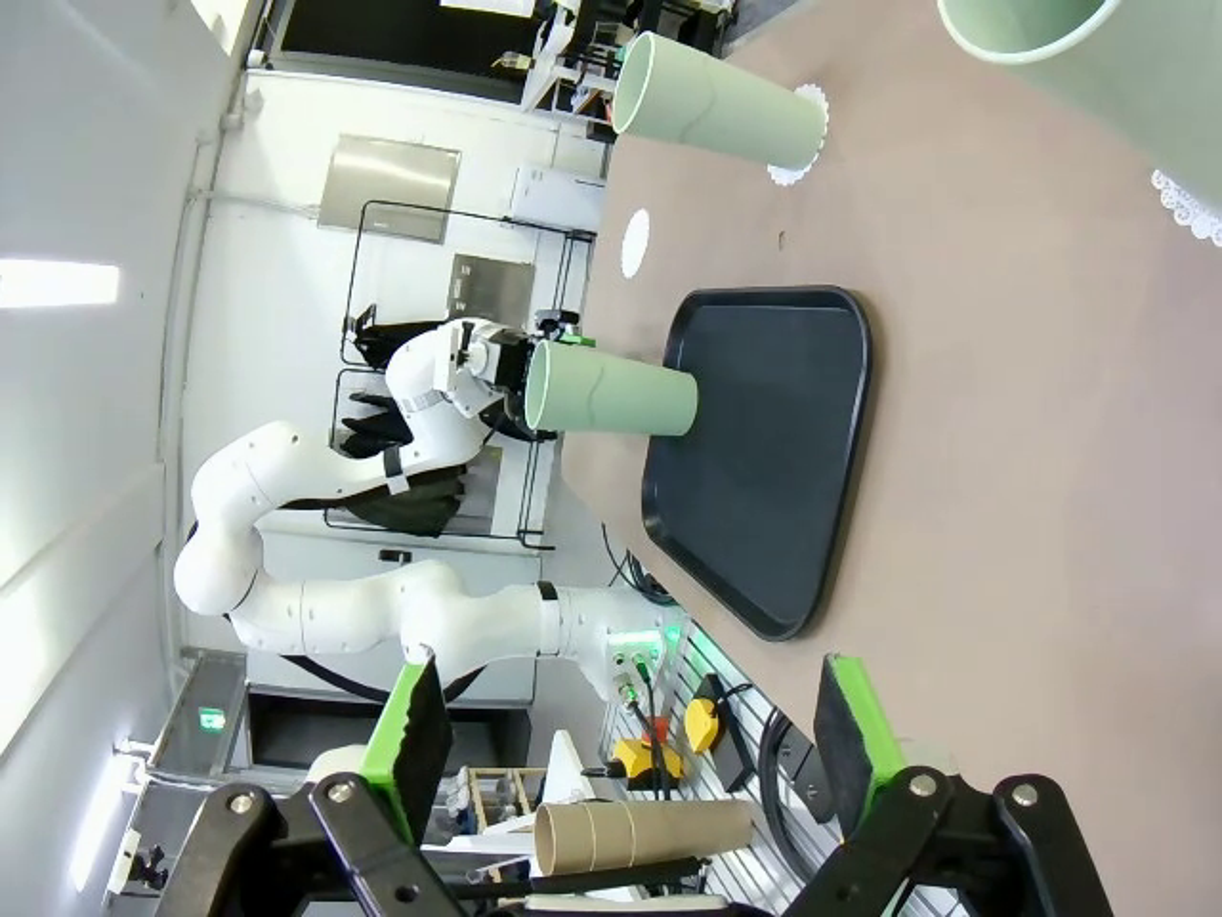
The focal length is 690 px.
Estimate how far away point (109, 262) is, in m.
2.589
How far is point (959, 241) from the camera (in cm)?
36.0
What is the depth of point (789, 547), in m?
0.512
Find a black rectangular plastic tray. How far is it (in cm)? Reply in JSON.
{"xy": [745, 495], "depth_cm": 57.8}
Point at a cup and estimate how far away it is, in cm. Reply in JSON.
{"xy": [676, 94], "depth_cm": 44.9}
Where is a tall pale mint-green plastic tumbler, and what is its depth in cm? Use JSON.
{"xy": [587, 390], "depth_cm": 62.9}
